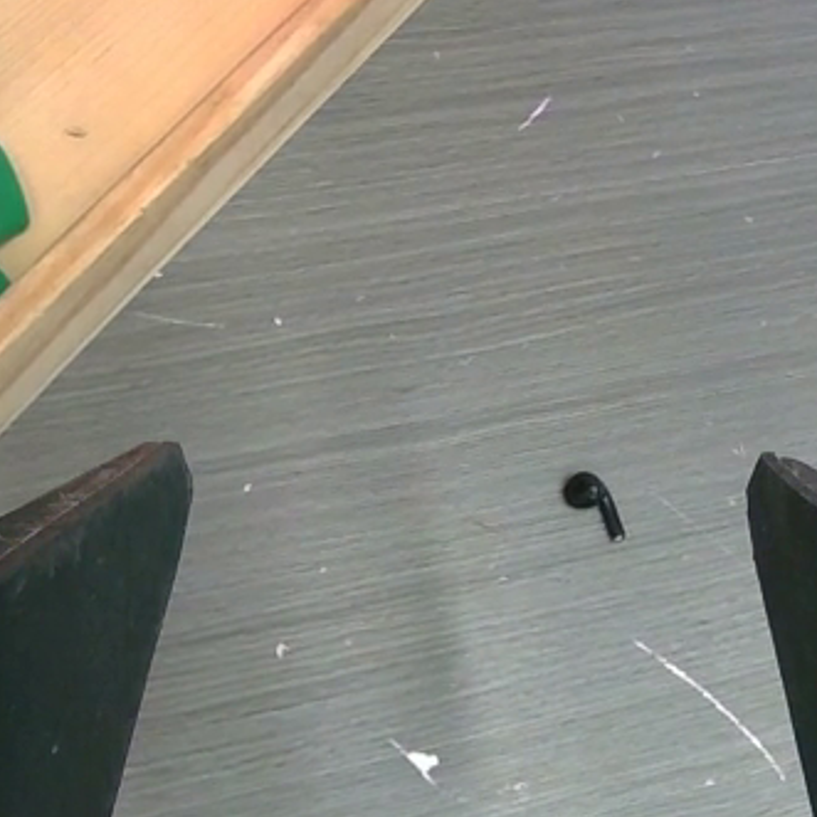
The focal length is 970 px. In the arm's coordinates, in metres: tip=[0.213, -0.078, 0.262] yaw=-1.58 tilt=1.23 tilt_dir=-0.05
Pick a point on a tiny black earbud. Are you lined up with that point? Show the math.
Tiny black earbud: at (586, 489)
Going straight down, the gripper lands at: (398, 613)
Error right in the picture: about 0.076 m
Error up in the picture: about 0.051 m
Picture right, in the arm's axes = (cos(yaw), sin(yaw)) = (cos(-1.58), sin(-1.58)) = (-0.009, -1.000)
Picture up, in the arm's axes = (-sin(yaw), cos(yaw)) = (1.000, -0.009)
Move = error right * picture right + error up * picture up = 0.076 * (-0.009, -1.000) + 0.051 * (1.000, -0.009) = (0.050, -0.076) m
New position = tip + move = (0.213, -0.078) + (0.050, -0.076) = (0.263, -0.154) m
Distance to move = sqrt(0.050^2 + (-0.076)^2) = 0.091 m
Lined up (within 0.02 m)? 0.091 >= 0.02, so no
